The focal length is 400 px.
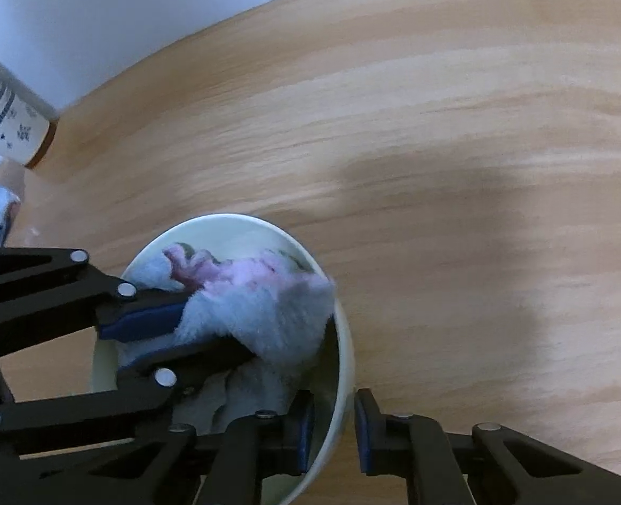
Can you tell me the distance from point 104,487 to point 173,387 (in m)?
0.068

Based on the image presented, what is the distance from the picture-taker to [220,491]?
0.061 metres

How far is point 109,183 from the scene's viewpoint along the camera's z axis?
1.008 ft

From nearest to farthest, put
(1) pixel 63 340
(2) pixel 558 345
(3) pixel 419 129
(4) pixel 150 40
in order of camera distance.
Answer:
(2) pixel 558 345 → (3) pixel 419 129 → (1) pixel 63 340 → (4) pixel 150 40

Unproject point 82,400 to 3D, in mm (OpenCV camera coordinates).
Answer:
(-72, 42, 103)

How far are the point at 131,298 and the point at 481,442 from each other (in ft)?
0.436

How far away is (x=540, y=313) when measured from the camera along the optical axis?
150 millimetres

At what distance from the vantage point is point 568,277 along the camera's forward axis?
0.150 meters

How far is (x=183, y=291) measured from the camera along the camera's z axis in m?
0.157

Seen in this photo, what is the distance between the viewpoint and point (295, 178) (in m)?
0.225

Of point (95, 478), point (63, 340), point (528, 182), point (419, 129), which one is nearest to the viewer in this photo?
point (95, 478)

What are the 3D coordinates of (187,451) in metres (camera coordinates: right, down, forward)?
(-0.029, 0.044, 0.080)

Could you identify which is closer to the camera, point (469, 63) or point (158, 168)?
point (469, 63)

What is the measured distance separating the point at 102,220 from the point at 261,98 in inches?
6.16

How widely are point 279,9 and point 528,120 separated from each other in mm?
234

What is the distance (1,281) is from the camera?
0.119 m

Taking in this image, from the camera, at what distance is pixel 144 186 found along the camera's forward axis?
0.283 metres

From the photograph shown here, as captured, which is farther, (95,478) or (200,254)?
(200,254)

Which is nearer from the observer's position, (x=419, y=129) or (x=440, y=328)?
(x=440, y=328)

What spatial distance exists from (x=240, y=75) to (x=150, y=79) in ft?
0.399

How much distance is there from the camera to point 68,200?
1.093ft

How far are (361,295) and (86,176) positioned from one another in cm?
29.3

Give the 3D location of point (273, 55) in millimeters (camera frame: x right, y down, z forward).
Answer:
(-30, -152, 279)
